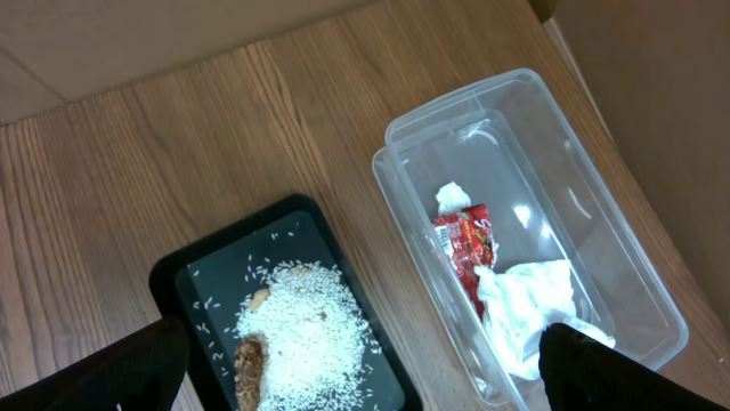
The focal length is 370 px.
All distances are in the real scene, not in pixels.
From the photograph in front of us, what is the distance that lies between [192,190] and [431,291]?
30.1cm

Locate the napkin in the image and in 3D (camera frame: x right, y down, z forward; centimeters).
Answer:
(525, 308), at (17.4, 11.2, 40.6)

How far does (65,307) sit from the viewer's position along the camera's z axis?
0.382m

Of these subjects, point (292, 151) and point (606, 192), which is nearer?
point (606, 192)

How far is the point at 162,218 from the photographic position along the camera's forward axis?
41.2 centimetres

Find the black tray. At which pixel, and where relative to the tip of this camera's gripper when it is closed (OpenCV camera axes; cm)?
[195,287], offset (-18.5, 5.3, 30.5)

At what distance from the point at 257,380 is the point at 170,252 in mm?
166

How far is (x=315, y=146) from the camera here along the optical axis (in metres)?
0.453

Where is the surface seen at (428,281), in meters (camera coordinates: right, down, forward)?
(0.071, 0.087, 0.436)

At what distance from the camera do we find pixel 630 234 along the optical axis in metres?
0.376

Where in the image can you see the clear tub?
(639, 298)

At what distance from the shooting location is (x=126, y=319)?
1.267 ft

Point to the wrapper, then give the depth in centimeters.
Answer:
(462, 241), 40.2 centimeters

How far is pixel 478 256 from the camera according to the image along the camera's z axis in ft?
1.296

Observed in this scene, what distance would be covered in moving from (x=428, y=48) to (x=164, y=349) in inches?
19.95

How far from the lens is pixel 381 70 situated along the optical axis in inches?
19.23

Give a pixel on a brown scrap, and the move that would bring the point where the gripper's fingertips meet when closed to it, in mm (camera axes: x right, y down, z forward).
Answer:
(249,364), offset (-118, 124, 275)

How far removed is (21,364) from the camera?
0.367m

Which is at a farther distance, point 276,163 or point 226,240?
point 276,163

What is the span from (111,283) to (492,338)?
1.336 feet

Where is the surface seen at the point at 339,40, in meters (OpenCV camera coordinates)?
(-0.037, -0.221, 0.490)
